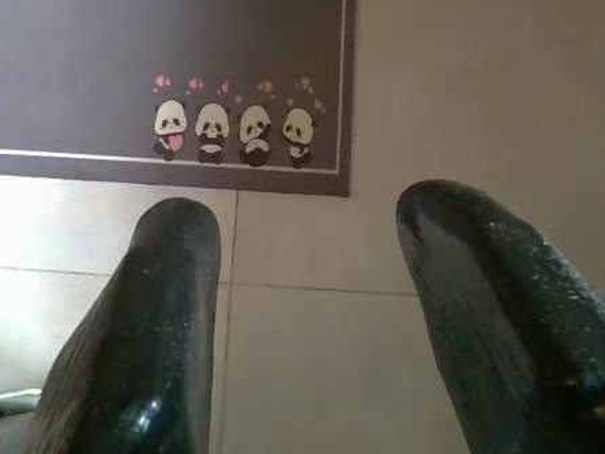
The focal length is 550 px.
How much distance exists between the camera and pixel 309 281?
0.642 meters

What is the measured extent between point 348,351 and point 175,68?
38.1cm

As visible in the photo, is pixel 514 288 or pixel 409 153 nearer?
pixel 514 288

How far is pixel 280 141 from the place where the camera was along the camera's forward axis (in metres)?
0.631

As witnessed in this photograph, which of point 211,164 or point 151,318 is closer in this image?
point 151,318

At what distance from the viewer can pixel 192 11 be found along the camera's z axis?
0.611 metres

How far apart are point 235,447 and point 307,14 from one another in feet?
1.660

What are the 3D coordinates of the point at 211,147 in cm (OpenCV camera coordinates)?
(-10.5, -9.0, 62.0)

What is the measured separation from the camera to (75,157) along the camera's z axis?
0.599 m

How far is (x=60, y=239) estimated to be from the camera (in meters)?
0.601

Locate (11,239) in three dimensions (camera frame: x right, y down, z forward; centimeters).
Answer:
(-32.9, 1.5, 59.3)

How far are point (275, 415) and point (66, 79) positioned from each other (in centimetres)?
45.1

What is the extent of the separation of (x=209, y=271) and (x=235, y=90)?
22.53 inches

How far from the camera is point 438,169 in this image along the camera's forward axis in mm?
661

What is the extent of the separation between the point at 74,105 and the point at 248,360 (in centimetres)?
35.2

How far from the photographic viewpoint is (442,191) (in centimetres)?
9.4

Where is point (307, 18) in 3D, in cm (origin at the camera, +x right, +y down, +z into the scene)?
(0.5, -24.3, 63.2)

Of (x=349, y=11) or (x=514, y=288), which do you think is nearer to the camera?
(x=514, y=288)

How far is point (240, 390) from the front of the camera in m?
0.633

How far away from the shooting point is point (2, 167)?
58.7cm

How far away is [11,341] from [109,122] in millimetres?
271
